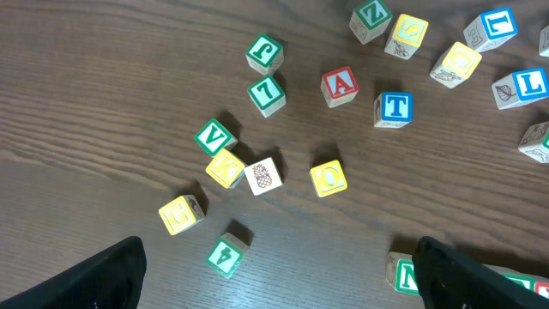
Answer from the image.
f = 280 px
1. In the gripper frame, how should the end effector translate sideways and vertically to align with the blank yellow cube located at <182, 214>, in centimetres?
Move the gripper 9.4 centimetres to the left and 10.5 centimetres down.
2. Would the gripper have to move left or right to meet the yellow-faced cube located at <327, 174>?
Right, no doubt.
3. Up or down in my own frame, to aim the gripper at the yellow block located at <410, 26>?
For pointing at the yellow block located at <410, 26>, the required vertical shift in the end effector's frame is up.
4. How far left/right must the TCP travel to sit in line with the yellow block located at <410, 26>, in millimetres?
Around 139 millimetres to the right.
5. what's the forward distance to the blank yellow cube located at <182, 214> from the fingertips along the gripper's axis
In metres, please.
0.154 metres ahead.
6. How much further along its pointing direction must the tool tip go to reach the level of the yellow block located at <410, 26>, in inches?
Roughly 9.7 inches ahead of the tips.
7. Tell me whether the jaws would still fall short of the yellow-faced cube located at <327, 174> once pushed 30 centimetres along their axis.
No.
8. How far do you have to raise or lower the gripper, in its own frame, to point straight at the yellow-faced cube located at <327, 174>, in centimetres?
You'd move 6.6 centimetres down.
